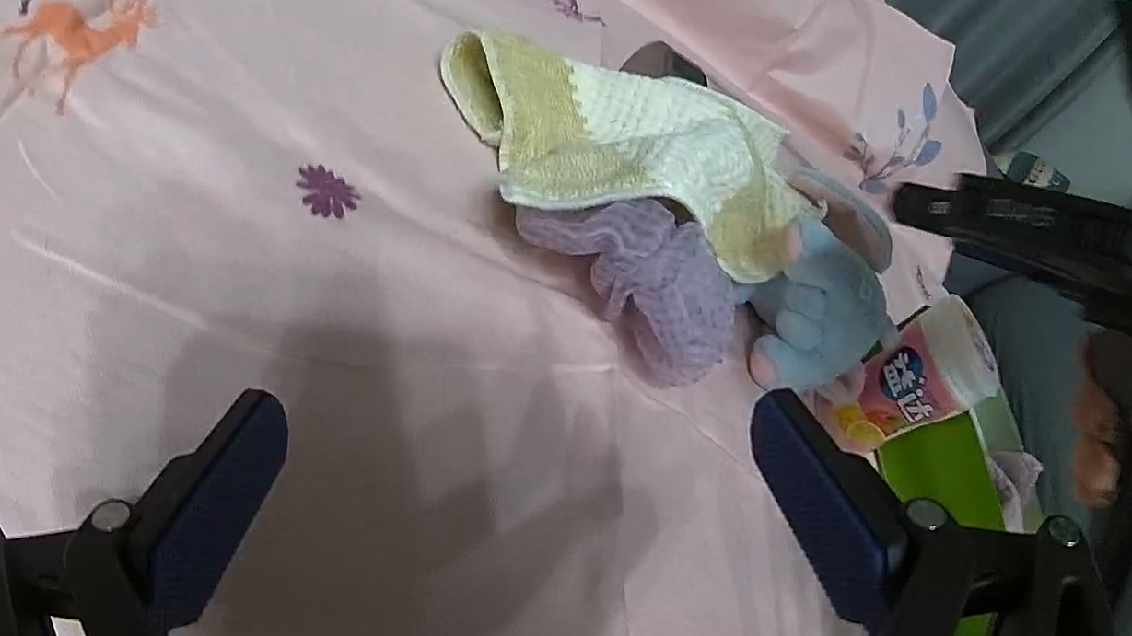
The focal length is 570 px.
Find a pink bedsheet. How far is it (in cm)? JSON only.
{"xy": [522, 585], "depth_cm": 14.9}
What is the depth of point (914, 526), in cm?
5.9
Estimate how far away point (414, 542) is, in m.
0.14
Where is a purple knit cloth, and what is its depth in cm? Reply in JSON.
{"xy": [655, 270], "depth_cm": 18.7}
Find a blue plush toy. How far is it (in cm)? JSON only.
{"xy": [824, 312], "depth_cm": 24.3}
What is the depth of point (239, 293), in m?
0.15
